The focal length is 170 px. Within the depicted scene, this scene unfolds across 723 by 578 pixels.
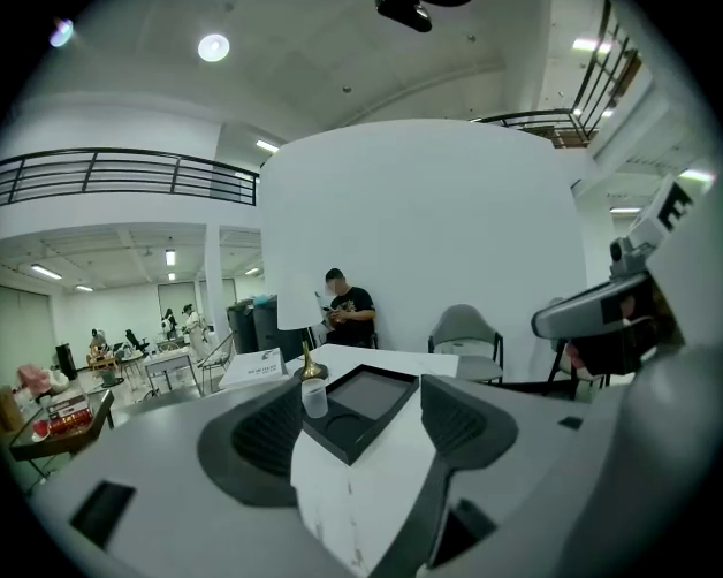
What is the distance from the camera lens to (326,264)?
2.047m

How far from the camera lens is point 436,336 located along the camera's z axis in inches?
48.68

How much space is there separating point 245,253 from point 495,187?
567.9cm

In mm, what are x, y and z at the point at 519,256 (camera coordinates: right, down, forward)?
(1181, -251, 1027)

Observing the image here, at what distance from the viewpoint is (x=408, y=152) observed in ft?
4.553

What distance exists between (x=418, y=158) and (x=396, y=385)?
1782 millimetres

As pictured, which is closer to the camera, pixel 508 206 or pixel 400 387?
pixel 400 387

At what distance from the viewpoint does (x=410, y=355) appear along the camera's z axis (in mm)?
682

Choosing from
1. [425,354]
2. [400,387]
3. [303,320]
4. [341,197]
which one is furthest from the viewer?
[341,197]

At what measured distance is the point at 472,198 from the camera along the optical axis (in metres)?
1.167

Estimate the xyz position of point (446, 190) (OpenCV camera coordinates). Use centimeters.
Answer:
(70.9, -83.0, 126.9)

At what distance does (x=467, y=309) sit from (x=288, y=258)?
2368 millimetres

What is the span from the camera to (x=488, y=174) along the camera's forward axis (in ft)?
3.486

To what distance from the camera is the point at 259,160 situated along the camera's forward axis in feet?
14.229

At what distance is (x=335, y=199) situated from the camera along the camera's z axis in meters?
1.901

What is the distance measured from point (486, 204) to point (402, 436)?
1.555 metres

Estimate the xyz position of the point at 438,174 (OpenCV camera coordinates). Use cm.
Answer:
(66.1, -99.5, 128.3)

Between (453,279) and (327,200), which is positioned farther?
(327,200)

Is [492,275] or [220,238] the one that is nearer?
[492,275]

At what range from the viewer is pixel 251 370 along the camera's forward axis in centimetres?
48.3

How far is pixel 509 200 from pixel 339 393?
164.9cm

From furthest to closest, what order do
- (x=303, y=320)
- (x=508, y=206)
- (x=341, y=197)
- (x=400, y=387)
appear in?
1. (x=341, y=197)
2. (x=508, y=206)
3. (x=303, y=320)
4. (x=400, y=387)

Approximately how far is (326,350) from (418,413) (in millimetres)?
625
